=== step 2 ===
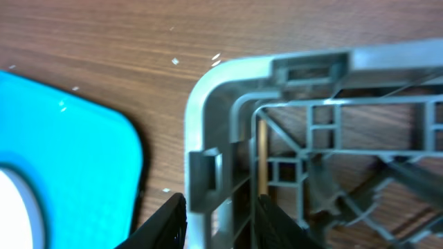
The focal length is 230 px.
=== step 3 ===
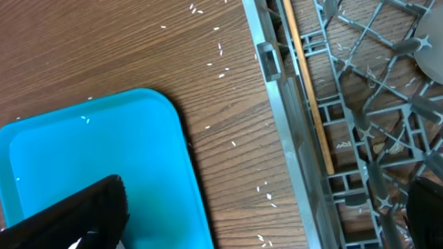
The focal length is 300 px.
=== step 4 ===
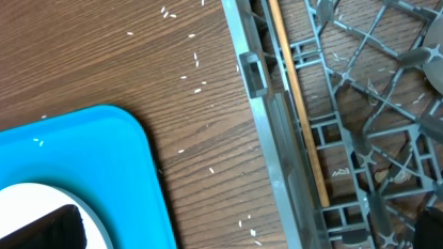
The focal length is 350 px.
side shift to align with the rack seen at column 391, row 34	0.12 m right
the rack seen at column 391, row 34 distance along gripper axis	0.21 m
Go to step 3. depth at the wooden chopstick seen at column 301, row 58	0.29 m
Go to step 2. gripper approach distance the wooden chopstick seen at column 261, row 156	0.09 m
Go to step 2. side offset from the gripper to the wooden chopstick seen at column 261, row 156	0.04 m right
